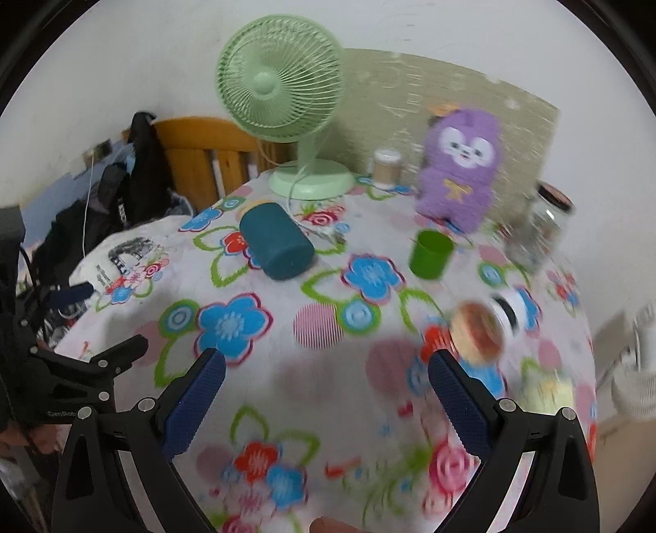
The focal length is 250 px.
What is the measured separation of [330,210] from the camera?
0.41 m

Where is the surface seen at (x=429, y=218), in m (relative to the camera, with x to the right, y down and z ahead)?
(0.184, -0.110, 0.413)

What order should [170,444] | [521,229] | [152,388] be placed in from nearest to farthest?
1. [170,444]
2. [152,388]
3. [521,229]

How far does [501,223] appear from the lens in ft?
1.40

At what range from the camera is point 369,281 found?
0.993 feet

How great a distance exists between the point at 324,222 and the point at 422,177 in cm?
19.4

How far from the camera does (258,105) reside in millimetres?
295

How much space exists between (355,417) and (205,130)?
0.78 meters

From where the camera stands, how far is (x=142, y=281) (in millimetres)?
292

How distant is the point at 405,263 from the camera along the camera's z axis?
32.8 centimetres

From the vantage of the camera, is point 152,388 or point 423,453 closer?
point 423,453

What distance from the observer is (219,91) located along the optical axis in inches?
11.96

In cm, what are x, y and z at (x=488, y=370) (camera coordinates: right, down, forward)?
(17.4, 9.6, 21.8)

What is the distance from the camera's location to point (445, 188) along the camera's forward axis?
0.36 metres

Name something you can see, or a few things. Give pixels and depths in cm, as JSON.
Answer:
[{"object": "flowered desk", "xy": [328, 369], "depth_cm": 22.5}, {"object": "purple plush", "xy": [459, 172], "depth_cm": 33.7}, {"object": "blurred cup", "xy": [486, 328], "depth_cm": 21.3}, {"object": "green cup", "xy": [431, 254], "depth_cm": 28.0}, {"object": "fan", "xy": [283, 107], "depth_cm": 29.4}, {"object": "teal cup", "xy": [276, 242], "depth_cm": 27.5}]

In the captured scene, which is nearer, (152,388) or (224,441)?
(224,441)

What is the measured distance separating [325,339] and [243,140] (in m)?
0.56

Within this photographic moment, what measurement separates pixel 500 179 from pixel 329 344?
0.45m
